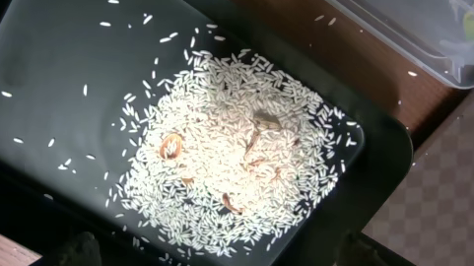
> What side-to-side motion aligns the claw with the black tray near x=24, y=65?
Just about 12.4 cm left.
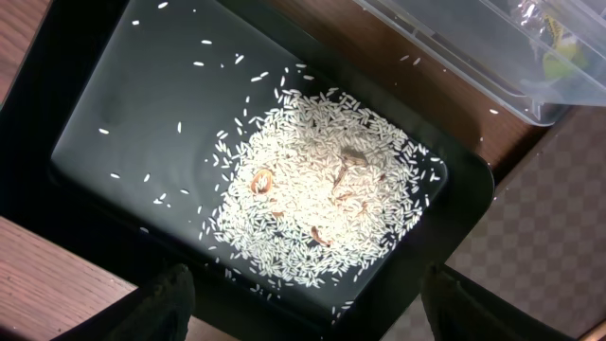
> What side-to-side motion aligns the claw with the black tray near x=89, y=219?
Just about 15.0 cm left.
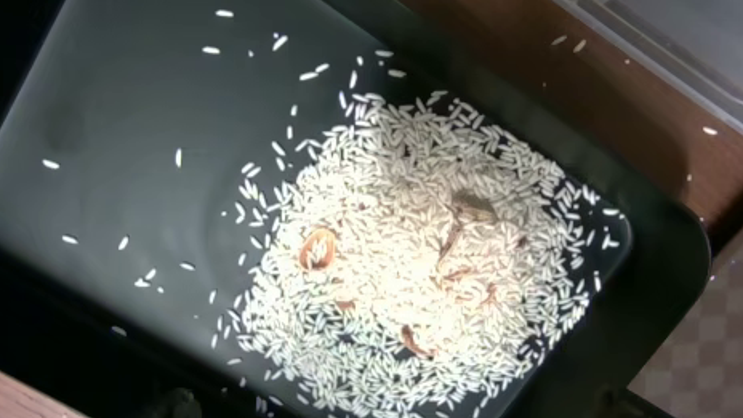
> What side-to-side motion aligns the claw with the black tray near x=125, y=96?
Just about 10.5 cm left.
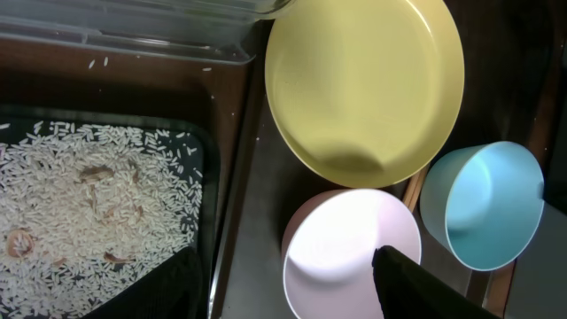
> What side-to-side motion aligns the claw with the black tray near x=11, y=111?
Just about 17.8 cm left.
